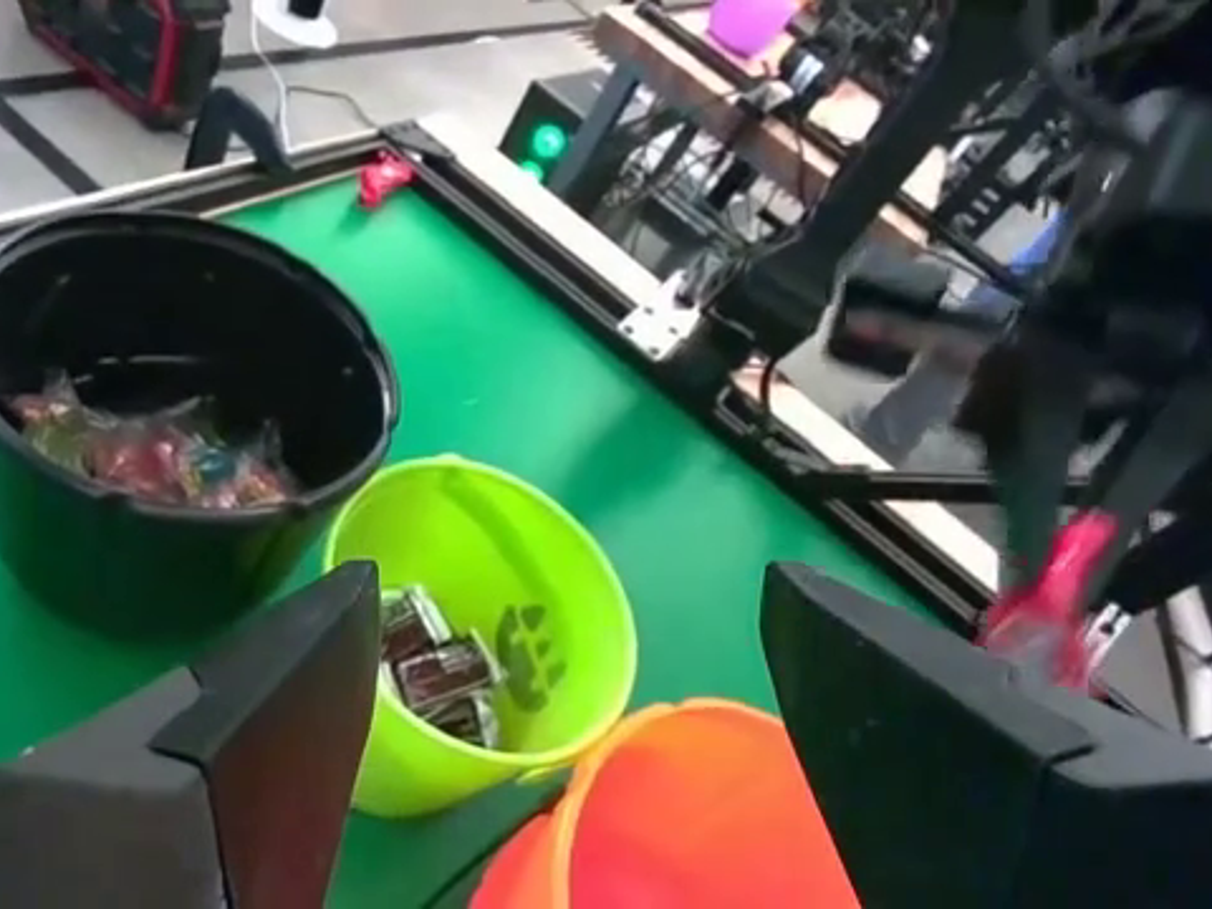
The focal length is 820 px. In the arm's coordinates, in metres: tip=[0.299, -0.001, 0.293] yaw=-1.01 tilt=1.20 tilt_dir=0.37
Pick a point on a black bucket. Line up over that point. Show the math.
Black bucket: at (175, 354)
Spot straight below the gripper: below the image
Gap right in the image ≈ -0.094 m
Gap up in the image ≈ 0.290 m
Image right, in the arm's axes = (cos(yaw), sin(yaw)) = (cos(-1.01), sin(-1.01)) = (0.532, -0.847)
Image up, in the arm's axes = (-sin(yaw), cos(yaw)) = (0.847, 0.532)
Move = gap right × image right + gap up × image up = -0.094 × (0.532, -0.847) + 0.290 × (0.847, 0.532) = (0.196, 0.234) m
Target = tip + move = (0.299, -0.001) + (0.196, 0.234) = (0.495, 0.233) m
Length of the move = √(0.196² + 0.234²) = 0.305 m
Already lined up (within 0.02 m)? 0.305 ≥ 0.02, so no
